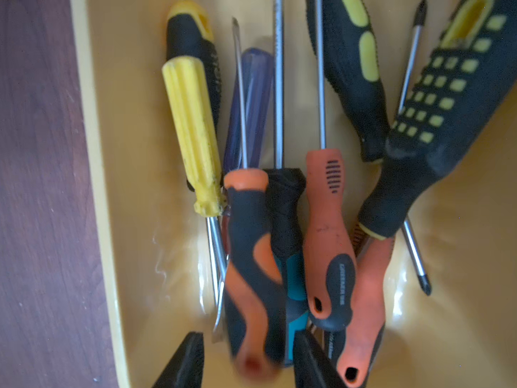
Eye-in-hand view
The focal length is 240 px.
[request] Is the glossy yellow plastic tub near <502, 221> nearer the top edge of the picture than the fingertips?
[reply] Yes.
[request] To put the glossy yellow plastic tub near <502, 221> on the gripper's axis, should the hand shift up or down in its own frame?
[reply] Move up.
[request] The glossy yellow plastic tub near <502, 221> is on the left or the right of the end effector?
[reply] Right!
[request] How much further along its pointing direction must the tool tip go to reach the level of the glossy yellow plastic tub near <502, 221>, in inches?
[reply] Around 0.9in to go.
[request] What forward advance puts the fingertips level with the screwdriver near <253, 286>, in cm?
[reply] Roughly 1.8cm ahead of the tips.
